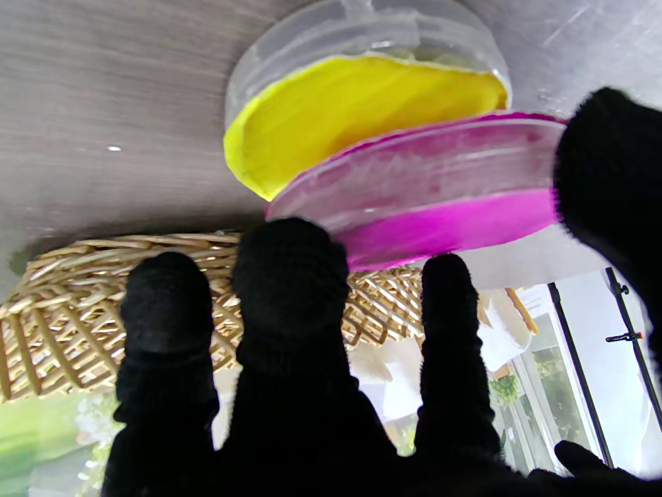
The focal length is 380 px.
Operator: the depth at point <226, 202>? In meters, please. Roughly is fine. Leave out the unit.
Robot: 0.18
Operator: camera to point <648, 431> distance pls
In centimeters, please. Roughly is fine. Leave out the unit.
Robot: 146
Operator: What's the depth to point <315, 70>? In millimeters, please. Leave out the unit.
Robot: 86
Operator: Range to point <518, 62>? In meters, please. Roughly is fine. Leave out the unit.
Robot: 0.12
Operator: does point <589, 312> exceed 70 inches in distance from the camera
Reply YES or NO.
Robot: NO.
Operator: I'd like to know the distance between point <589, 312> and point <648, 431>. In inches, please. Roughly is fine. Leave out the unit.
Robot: 20
